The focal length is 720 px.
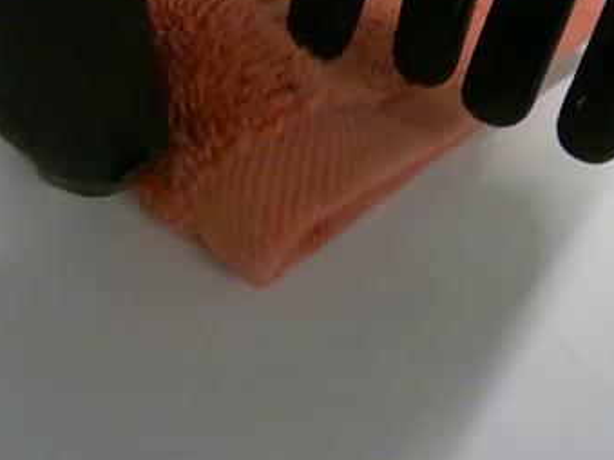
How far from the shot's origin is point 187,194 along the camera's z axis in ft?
0.38

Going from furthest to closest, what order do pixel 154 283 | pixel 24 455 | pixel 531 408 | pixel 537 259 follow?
pixel 537 259 → pixel 531 408 → pixel 154 283 → pixel 24 455

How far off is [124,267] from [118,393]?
20 mm

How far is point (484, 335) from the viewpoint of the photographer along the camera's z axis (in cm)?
13.8

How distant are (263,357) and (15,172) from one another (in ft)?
0.15

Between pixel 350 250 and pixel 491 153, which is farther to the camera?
pixel 491 153

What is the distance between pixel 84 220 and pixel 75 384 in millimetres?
26

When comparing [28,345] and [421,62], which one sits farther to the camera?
[421,62]

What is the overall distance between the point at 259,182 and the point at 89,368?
3.8 cm

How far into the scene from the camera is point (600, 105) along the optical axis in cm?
11.8

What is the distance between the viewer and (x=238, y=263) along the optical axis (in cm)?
11.8

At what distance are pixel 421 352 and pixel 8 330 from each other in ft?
0.22

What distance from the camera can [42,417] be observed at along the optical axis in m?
0.10

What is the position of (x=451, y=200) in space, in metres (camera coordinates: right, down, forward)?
(0.033, -0.007, 0.158)

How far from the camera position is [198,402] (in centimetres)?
10.4

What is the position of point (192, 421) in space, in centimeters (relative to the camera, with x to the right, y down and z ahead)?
(-1.5, 2.6, 10.3)

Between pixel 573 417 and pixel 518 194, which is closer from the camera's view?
pixel 573 417

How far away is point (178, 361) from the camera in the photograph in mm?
107

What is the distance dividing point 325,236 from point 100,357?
45 mm

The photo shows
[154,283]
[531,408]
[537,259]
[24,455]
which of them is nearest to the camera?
[24,455]

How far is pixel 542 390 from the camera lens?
13.6 centimetres

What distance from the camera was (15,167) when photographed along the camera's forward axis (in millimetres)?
113

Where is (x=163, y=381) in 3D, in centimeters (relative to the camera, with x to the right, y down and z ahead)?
(-2.0, 2.1, 10.4)
